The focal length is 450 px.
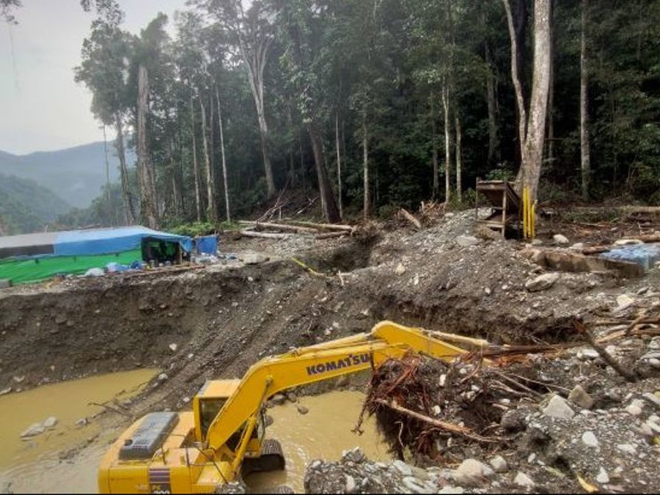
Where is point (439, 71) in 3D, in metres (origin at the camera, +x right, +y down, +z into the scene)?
(3.79, -6.17, 16.14)

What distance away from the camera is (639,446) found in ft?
13.2

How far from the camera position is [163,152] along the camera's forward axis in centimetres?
3856

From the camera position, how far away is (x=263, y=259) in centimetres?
1412

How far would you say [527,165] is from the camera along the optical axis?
11615mm

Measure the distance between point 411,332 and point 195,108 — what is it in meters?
30.3

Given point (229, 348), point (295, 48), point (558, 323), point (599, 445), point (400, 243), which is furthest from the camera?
point (295, 48)

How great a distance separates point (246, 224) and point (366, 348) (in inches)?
762

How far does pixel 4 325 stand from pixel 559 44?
20.5 meters

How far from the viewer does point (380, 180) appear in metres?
22.7

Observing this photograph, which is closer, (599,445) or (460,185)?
(599,445)

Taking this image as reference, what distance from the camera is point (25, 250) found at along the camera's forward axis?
12.7 metres

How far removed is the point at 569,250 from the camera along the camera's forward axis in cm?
880

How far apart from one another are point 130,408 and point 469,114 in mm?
18733

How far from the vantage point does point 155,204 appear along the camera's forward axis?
3033 cm

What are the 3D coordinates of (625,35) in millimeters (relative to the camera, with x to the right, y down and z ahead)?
(8608, -6217, 14017)

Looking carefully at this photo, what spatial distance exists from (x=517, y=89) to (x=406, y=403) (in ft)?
37.2

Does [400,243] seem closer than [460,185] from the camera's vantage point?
Yes

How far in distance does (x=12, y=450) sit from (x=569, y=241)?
404 inches

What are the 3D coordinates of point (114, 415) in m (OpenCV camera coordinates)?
(-4.15, 3.24, 8.29)

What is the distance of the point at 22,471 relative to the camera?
2.07 metres

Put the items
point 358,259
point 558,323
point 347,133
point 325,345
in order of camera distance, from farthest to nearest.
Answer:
point 347,133 > point 358,259 > point 558,323 > point 325,345

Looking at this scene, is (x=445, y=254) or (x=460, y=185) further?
(x=460, y=185)
